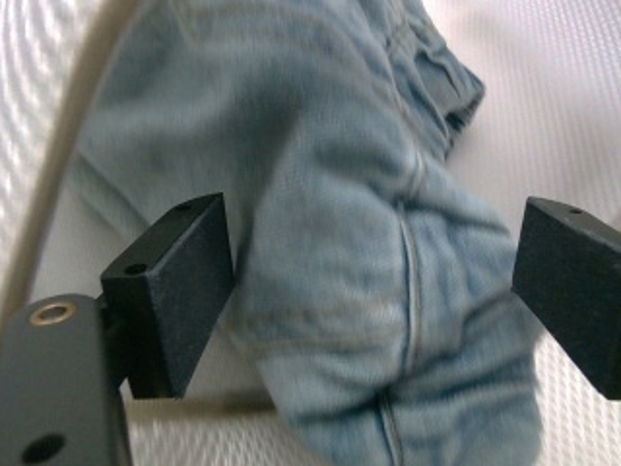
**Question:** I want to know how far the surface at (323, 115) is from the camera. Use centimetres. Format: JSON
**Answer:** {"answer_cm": 9.3}

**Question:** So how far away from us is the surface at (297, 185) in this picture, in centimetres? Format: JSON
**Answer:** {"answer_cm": 9.4}

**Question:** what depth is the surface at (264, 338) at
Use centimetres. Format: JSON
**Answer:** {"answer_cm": 10.1}

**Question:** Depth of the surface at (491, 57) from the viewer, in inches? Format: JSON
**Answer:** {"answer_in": 10.1}

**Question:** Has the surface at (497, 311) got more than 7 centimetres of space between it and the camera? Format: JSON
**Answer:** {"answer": true}

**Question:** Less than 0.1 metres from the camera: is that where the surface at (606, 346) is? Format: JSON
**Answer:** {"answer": true}

